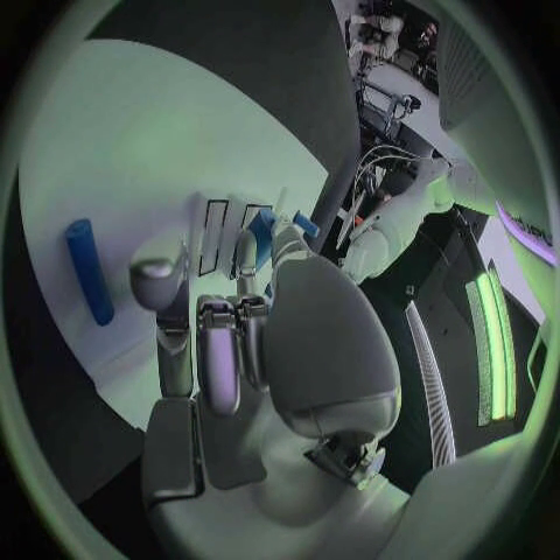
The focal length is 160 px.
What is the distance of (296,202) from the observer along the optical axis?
0.766ft

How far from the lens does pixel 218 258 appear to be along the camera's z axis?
145 millimetres

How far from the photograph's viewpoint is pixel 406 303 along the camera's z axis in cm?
216.4

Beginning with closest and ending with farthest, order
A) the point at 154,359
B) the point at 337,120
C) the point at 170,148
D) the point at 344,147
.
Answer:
the point at 170,148, the point at 154,359, the point at 337,120, the point at 344,147

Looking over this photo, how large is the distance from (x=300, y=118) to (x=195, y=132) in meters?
0.124

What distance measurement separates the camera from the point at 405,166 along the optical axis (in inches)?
16.09

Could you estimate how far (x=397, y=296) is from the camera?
2242 mm

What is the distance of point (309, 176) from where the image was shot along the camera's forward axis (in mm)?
230

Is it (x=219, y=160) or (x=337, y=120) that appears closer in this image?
(x=219, y=160)

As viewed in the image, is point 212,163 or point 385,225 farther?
point 385,225

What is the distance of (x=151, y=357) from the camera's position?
12.1 centimetres

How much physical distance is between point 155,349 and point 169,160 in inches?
5.42

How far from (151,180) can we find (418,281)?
3070mm

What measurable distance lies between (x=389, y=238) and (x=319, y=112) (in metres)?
0.346

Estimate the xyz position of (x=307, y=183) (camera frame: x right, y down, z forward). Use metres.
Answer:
(0.049, -0.122, 0.233)

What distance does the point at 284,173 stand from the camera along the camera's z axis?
6.61 inches

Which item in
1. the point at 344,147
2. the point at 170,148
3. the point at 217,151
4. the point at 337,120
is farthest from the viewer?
the point at 344,147

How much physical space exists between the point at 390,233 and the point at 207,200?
459 millimetres

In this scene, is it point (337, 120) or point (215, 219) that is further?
point (337, 120)

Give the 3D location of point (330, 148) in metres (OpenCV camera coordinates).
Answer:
(0.100, -0.193, 0.245)

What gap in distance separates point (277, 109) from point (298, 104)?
0.035m

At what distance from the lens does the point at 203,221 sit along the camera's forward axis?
11.0 cm

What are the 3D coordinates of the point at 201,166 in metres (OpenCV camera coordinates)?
(-0.049, -0.059, 0.086)
